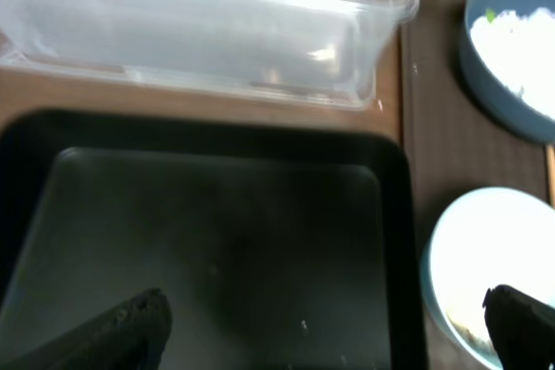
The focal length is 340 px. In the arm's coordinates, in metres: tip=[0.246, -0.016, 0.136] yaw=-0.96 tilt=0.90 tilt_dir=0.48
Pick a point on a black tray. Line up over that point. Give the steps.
Black tray: at (246, 217)
Going straight down, the gripper lands at: (289, 324)
Offset right in the image ≈ -0.036 m
Offset up in the image ≈ 0.073 m
Image right, in the arm's axes = (cos(yaw), sin(yaw)) = (cos(-0.96), sin(-0.96)) = (0.574, -0.819)
Image up, in the arm's axes = (-sin(yaw), cos(yaw)) = (0.819, 0.574)
Move = offset right × image right + offset up × image up = -0.036 × (0.574, -0.819) + 0.073 × (0.819, 0.574) = (0.039, 0.071) m
Goal = tip + move = (0.246, -0.016) + (0.039, 0.071) = (0.285, 0.055) m
Distance to move = √(0.039² + 0.071²) = 0.081 m
Lined up to begin with (within 0.02 m)? 0.081 ≥ 0.02, so no
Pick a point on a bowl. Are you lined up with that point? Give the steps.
Bowl: at (504, 242)
Going straight down, the gripper lands at: (289, 324)
Offset right in the image ≈ 0.168 m
Offset up in the image ≈ 0.063 m
Image right, in the arm's axes = (cos(yaw), sin(yaw)) = (cos(-0.96), sin(-0.96)) = (0.574, -0.819)
Image up, in the arm's axes = (-sin(yaw), cos(yaw)) = (0.819, 0.574)
Move = offset right × image right + offset up × image up = 0.168 × (0.574, -0.819) + 0.063 × (0.819, 0.574) = (0.148, -0.101) m
Goal = tip + move = (0.246, -0.016) + (0.148, -0.101) = (0.394, -0.117) m
Distance to move = √(0.148² + (-0.101)²) = 0.179 m
Lined up (within 0.02 m)? 0.179 ≥ 0.02, so no
